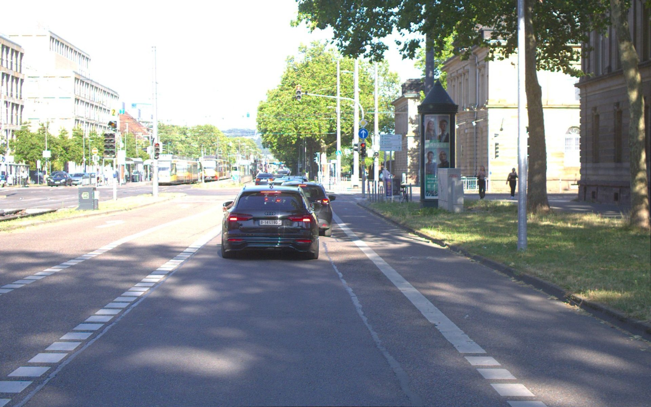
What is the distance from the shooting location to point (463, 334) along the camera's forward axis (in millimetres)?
12007

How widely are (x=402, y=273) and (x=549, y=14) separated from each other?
2169 centimetres

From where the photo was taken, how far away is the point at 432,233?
104ft

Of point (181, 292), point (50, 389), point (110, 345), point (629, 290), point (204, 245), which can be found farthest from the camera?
point (204, 245)

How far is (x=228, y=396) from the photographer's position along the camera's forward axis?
8334 mm

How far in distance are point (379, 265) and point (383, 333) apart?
9.30 meters

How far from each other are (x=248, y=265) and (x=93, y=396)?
40.3 ft

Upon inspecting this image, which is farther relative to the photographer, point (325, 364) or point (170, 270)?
point (170, 270)

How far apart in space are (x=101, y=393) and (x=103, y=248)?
53.2ft

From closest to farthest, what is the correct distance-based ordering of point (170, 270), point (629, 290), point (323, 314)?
point (323, 314) < point (629, 290) < point (170, 270)

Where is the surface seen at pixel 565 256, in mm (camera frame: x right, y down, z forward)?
(4230, 999, 20321)

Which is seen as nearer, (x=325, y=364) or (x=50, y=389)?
(x=50, y=389)

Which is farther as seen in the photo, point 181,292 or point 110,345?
point 181,292

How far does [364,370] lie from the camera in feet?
31.4

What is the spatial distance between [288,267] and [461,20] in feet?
77.2

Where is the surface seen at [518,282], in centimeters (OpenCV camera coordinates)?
(306, 129, 1823)

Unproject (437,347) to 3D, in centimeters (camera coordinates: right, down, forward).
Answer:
(109, 140, 1110)

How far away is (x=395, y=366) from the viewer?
388 inches

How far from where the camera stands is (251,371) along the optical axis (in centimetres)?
943

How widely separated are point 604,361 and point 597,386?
1.45 meters

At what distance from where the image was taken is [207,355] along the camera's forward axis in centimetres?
1029

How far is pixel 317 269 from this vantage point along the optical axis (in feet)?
65.9

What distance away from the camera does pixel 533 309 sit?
1444cm
